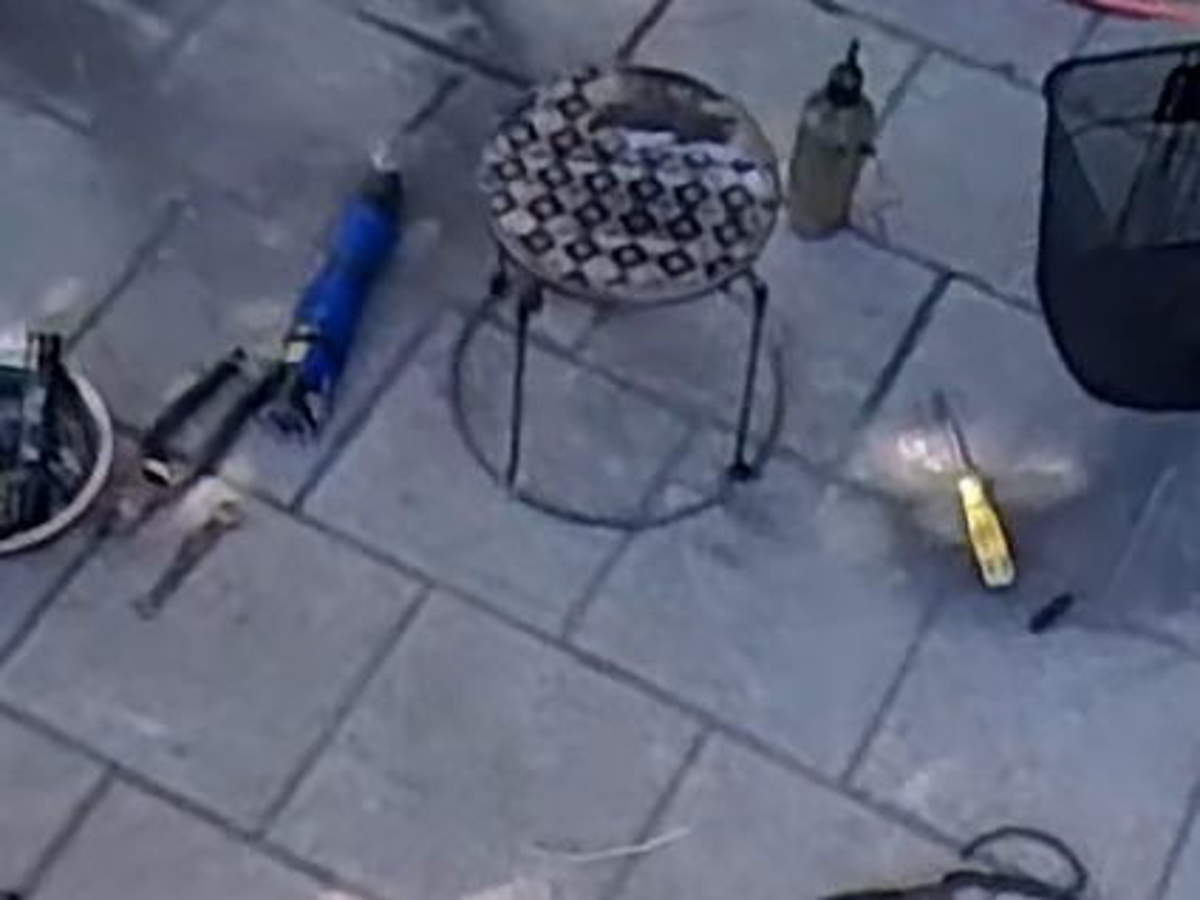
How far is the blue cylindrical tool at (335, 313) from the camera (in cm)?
163.3
